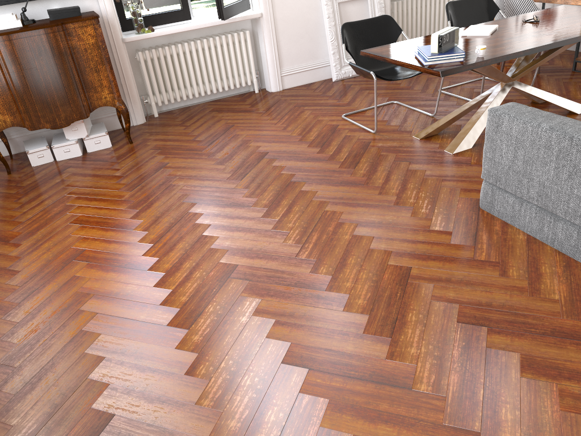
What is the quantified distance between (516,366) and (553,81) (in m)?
4.16

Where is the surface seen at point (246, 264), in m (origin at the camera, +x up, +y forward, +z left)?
(-0.21, 2.95, 0.26)

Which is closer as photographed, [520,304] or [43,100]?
[520,304]

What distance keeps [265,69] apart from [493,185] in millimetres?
3721

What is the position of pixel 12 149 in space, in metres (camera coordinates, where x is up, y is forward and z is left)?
(0.82, 5.20, 2.88)

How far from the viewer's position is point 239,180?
13.1ft

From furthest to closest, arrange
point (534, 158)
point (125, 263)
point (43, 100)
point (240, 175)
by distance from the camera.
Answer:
point (43, 100) > point (240, 175) > point (125, 263) > point (534, 158)

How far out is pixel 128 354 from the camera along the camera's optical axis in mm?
2413

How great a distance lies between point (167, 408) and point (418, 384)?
104 centimetres

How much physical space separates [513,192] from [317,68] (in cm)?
388

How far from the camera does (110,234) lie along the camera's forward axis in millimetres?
3476

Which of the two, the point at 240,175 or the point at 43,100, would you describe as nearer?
the point at 240,175

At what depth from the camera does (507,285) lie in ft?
8.28

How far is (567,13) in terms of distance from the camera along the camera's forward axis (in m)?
4.38

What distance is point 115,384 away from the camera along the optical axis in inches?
88.7

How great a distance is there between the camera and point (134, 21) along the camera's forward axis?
5.23 metres

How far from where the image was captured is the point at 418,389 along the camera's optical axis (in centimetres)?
203

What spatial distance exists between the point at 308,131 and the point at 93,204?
6.71 feet

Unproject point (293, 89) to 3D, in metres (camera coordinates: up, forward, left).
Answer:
(1.68, 6.08, -0.03)

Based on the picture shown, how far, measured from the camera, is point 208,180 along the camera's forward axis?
4.07m

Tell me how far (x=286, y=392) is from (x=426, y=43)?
3.09m

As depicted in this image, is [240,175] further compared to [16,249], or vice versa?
[240,175]

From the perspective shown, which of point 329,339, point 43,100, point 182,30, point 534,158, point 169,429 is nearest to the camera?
point 169,429
